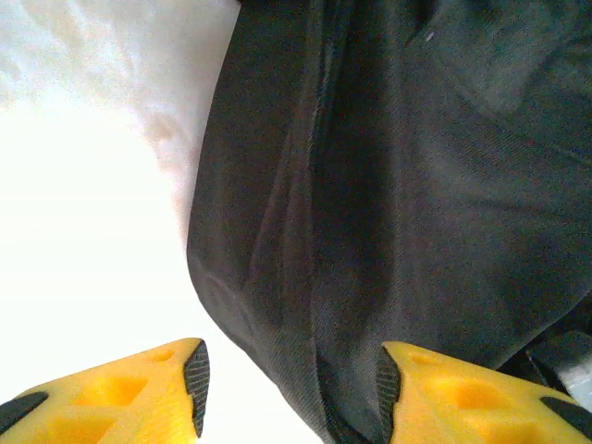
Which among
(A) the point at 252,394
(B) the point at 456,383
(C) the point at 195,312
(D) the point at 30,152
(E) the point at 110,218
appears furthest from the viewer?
(A) the point at 252,394

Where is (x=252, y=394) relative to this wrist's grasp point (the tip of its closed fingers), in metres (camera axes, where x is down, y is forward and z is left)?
(0.085, 0.161, 0.027)

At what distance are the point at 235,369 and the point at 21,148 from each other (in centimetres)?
17.6

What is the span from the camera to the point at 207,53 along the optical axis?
0.638 feet

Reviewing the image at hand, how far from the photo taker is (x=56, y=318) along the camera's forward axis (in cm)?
18.4

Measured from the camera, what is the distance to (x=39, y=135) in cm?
16.5

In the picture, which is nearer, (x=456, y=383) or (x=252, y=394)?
(x=456, y=383)

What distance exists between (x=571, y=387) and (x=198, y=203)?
7.09 inches

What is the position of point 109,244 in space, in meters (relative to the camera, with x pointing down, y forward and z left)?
(0.010, 0.189, 0.094)

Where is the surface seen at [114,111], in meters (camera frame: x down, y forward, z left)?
(-0.056, 0.178, 0.087)

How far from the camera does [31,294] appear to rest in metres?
0.176

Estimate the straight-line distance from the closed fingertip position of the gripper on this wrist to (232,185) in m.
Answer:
0.100

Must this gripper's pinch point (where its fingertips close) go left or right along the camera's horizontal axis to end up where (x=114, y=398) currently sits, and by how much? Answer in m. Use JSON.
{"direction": "left", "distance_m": 0.037}

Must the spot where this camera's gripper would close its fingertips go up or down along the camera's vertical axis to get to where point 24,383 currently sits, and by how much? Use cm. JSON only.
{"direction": "down", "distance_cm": 4.6}

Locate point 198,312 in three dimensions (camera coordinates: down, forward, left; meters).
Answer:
(0.053, 0.222, 0.056)

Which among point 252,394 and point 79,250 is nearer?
point 79,250

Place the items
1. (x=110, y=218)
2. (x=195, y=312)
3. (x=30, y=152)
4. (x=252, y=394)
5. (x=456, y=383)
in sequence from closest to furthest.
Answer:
(x=456, y=383)
(x=30, y=152)
(x=110, y=218)
(x=195, y=312)
(x=252, y=394)

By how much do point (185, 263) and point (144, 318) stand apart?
3.8cm

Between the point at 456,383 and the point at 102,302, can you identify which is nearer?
the point at 456,383

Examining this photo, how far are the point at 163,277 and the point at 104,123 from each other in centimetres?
8.7

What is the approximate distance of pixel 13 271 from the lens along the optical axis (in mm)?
171

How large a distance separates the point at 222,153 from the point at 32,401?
0.447 feet

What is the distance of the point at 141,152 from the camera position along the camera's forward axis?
188 mm

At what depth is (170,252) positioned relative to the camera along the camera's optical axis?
206 mm

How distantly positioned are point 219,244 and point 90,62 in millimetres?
105

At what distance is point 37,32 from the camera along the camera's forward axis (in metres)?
0.158

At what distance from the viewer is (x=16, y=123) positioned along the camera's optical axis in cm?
16.0
